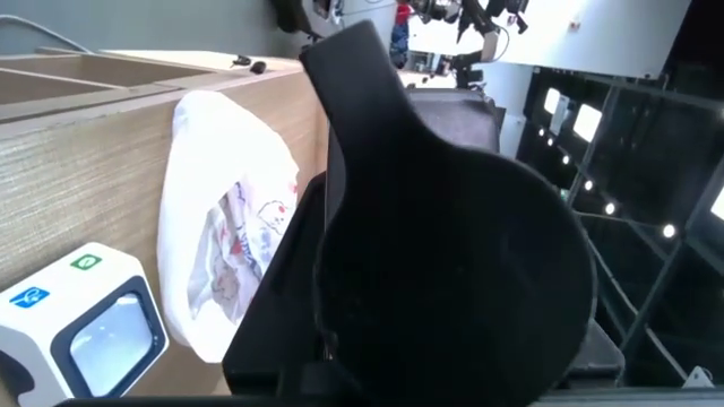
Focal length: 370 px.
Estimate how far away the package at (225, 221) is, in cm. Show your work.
Physical size ≈ 28.8 cm
Endpoints: (205, 360), (242, 108)
Size in the image = √((242 − 205)² + (360 − 108)²) = 255 px
Distance from the camera = focal length × physical size ÷ size in the image = 370 × 28.8 ÷ 255 = 41.8 cm
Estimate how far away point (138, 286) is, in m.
0.32
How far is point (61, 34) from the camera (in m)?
0.92
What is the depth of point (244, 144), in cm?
39.0
